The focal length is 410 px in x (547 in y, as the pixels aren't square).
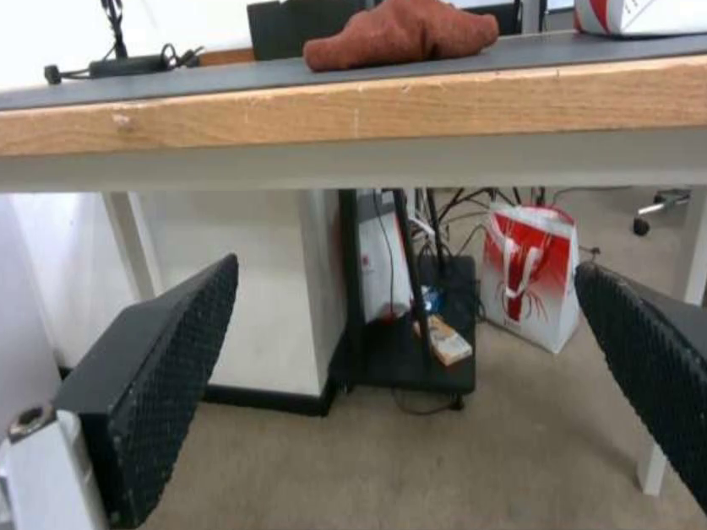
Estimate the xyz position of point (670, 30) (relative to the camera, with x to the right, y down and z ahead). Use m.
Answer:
(0.244, -0.136, 0.306)

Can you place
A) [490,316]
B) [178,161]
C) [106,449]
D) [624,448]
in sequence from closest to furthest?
[106,449]
[178,161]
[624,448]
[490,316]

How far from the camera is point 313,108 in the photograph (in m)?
0.26

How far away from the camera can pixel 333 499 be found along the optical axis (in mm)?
982

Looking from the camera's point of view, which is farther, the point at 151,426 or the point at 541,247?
the point at 541,247

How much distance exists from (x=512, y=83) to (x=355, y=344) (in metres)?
1.05

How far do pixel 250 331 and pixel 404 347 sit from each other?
0.45 meters

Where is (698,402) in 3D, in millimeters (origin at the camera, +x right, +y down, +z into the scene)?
(69, 21, 81)

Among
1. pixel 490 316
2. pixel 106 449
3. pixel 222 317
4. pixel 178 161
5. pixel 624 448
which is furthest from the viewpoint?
pixel 490 316

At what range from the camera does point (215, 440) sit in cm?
116.5

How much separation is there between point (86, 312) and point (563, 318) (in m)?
1.49

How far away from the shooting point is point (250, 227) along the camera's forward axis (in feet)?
3.37

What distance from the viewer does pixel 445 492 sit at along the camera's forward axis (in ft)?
3.18

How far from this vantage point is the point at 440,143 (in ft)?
0.83

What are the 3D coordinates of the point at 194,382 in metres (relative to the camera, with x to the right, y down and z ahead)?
(-0.036, 0.020, 0.096)

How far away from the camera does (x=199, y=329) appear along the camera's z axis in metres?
0.10

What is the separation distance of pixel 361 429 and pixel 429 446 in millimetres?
186

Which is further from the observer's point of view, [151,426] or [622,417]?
[622,417]

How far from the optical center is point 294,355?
1.15 metres

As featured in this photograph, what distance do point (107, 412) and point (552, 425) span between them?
1191mm

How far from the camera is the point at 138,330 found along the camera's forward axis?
0.281ft

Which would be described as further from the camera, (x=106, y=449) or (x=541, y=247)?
(x=541, y=247)

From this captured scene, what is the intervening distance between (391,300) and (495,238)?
39.6 centimetres
